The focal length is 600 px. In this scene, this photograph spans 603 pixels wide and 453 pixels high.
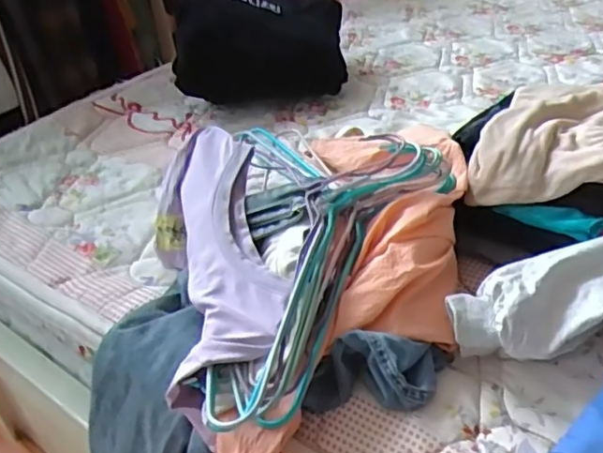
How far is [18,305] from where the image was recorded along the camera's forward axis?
0.627 m

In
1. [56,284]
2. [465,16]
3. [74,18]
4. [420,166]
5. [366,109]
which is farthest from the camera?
[465,16]

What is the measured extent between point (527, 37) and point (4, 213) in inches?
39.04

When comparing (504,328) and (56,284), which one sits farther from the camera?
(56,284)

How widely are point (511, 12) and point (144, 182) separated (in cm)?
95.3

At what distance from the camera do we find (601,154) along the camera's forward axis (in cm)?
53.3

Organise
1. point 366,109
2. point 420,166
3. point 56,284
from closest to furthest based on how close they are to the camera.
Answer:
point 420,166 < point 56,284 < point 366,109

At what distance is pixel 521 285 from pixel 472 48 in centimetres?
79.0

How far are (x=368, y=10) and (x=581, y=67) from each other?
1.678ft

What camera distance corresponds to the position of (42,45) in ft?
3.728

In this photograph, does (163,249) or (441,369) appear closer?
(441,369)

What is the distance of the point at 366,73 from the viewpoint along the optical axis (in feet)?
3.509

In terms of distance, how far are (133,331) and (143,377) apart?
0.149 feet

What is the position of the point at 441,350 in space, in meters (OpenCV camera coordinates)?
(0.122, 0.107, 0.511)

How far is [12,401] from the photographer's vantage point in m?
0.939

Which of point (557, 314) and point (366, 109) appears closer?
point (557, 314)

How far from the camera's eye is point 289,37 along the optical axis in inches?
39.64

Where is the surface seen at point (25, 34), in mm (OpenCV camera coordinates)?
(-482, -337, 1112)

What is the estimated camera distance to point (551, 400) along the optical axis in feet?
1.550

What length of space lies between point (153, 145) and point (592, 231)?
1.951ft

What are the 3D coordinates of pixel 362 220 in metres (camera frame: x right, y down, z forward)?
(0.060, -0.005, 0.579)

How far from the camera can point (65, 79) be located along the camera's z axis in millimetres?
1156

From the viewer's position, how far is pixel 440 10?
4.427 feet
